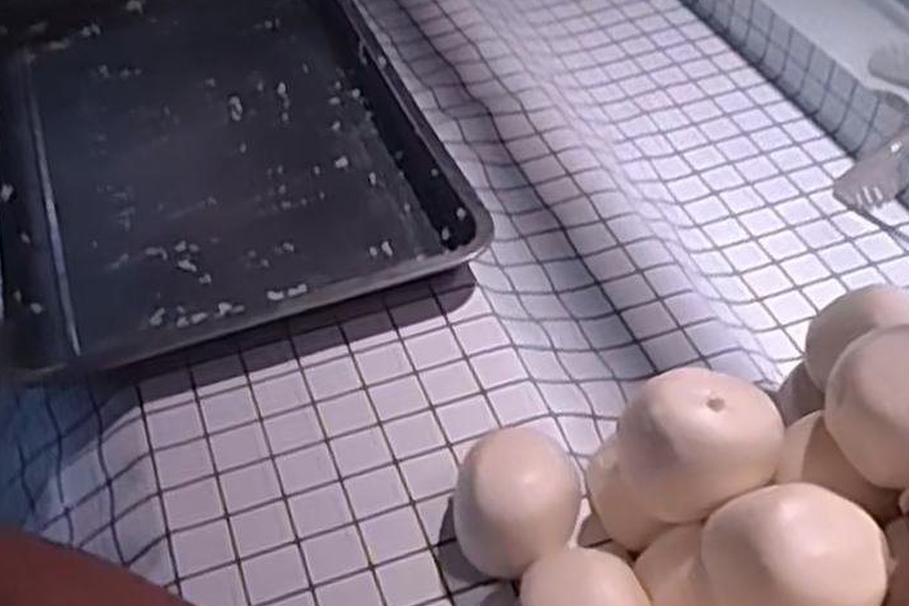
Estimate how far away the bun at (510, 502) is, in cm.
65.1
